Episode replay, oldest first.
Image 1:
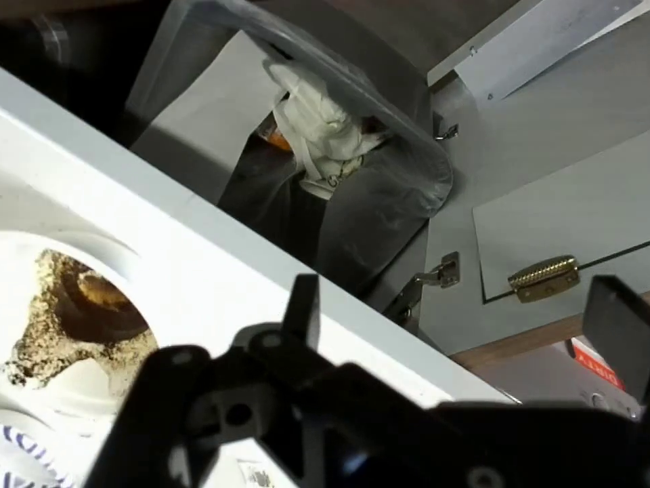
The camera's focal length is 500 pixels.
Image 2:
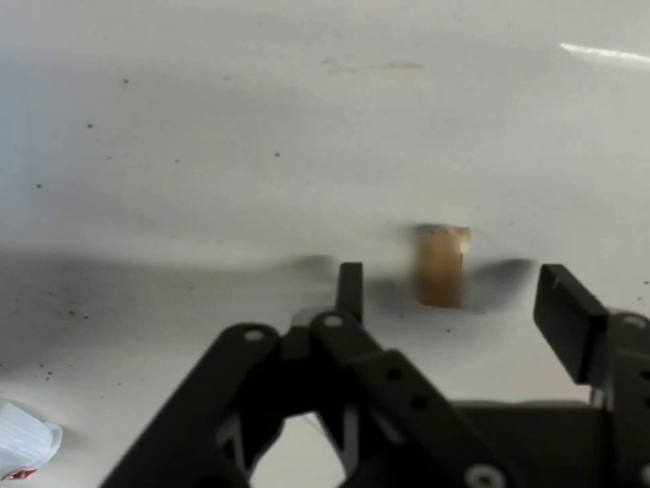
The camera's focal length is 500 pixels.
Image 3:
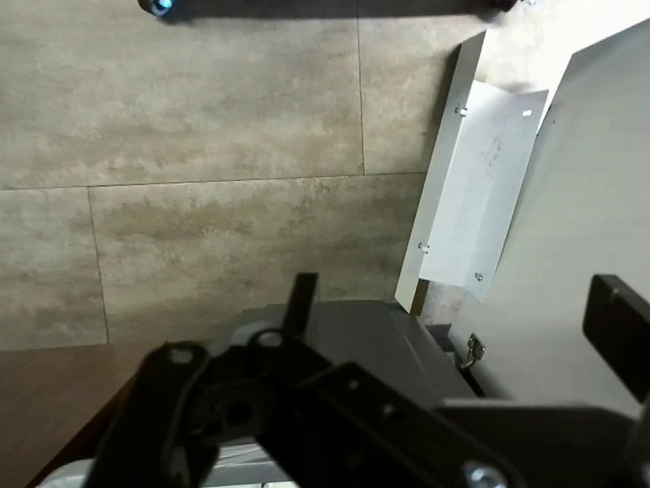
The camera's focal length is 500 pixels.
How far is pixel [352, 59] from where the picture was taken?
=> 0.803 m
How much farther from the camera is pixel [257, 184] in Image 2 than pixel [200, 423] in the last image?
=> 0.060 m
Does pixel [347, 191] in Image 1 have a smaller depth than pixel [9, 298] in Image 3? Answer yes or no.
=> yes
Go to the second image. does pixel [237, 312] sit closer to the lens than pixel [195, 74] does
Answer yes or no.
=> no
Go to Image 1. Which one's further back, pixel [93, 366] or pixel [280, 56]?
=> pixel [280, 56]
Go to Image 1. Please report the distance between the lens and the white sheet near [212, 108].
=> 0.742 m
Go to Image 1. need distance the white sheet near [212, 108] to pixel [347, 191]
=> 0.231 m
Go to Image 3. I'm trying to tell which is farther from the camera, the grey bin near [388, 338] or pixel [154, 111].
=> pixel [154, 111]
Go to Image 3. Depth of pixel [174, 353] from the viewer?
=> 0.108 m
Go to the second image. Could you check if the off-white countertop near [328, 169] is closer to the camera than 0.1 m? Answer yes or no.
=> no
